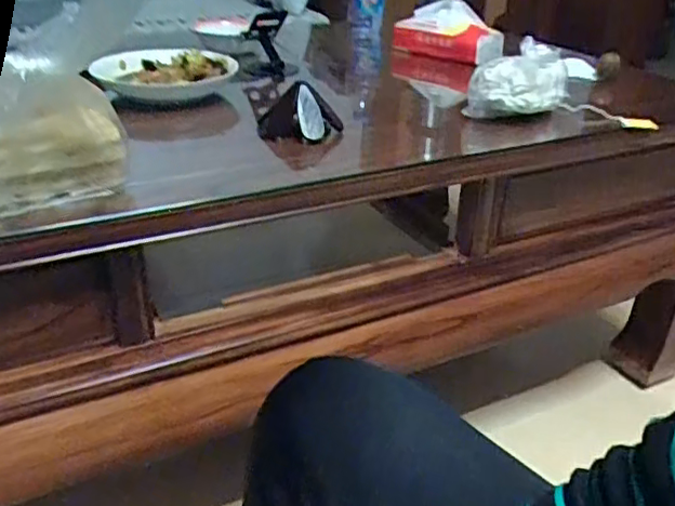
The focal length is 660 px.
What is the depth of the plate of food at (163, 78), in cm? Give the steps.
Opposite edges: (87, 72), (239, 67)
Real span ≈ 21.4 cm
Span in pixels = √((239 - 87)² + (72 - 67)²) = 152 px
Distance from the camera = focal length · real span / span in pixels = 660 · 21.4 / 152 = 92.9 cm
